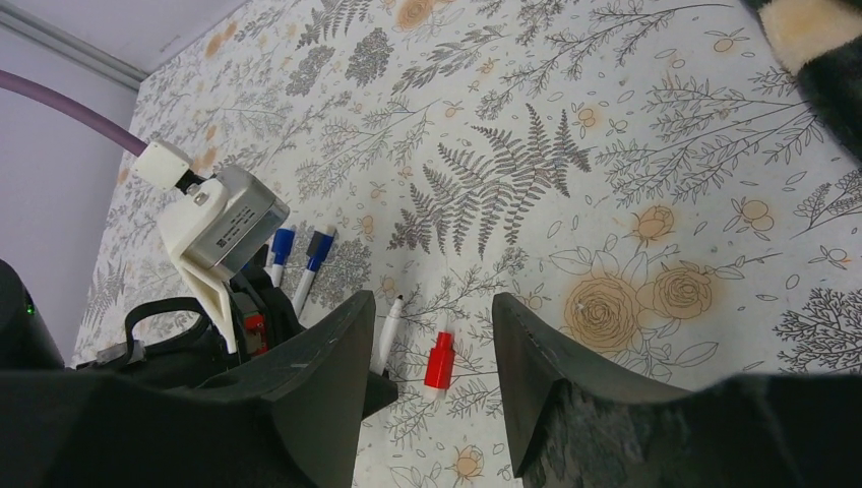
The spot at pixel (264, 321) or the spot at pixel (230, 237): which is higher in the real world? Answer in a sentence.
The one that's higher is the spot at pixel (230, 237).
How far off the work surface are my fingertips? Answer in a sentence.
To bring its tips level with the work surface, the hand must descend 12.6 centimetres.
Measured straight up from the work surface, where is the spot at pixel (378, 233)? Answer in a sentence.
Measured up from the work surface, the spot at pixel (378, 233) is at 0.0 centimetres.
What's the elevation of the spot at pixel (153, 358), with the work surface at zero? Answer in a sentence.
Relative to the work surface, the height of the spot at pixel (153, 358) is 14.8 centimetres.
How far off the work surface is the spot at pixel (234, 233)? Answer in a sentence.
The spot at pixel (234, 233) is 15.2 centimetres above the work surface.
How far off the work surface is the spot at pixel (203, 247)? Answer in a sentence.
The spot at pixel (203, 247) is 16.0 centimetres above the work surface.
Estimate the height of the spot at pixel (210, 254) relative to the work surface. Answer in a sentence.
Measured up from the work surface, the spot at pixel (210, 254) is at 15.6 centimetres.
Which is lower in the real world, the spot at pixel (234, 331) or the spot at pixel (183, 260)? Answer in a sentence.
The one that's lower is the spot at pixel (234, 331).
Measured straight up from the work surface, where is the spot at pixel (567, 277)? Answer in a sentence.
Measured up from the work surface, the spot at pixel (567, 277) is at 0.0 centimetres.
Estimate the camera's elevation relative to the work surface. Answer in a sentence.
The camera is 24.9 centimetres above the work surface.
